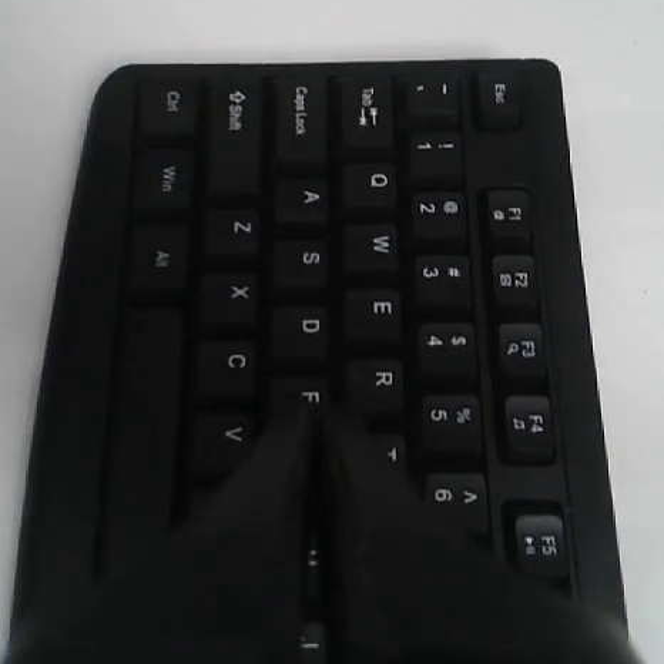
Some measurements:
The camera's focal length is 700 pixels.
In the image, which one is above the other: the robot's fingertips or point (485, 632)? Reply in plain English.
In the image, the robot's fingertips are above point (485, 632).
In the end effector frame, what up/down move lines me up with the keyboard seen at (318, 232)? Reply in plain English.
Offset is 2.2 centimeters up.
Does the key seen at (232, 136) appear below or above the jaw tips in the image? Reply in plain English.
In the image, the key seen at (232, 136) is above the jaw tips.
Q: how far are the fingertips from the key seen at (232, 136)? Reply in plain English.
Around 11.3 centimeters, I'd say.
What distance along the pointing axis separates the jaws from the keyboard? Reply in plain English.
Around 8.5 centimeters to go.
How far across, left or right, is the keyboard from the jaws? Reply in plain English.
Should be 0.3 centimeters to the right.
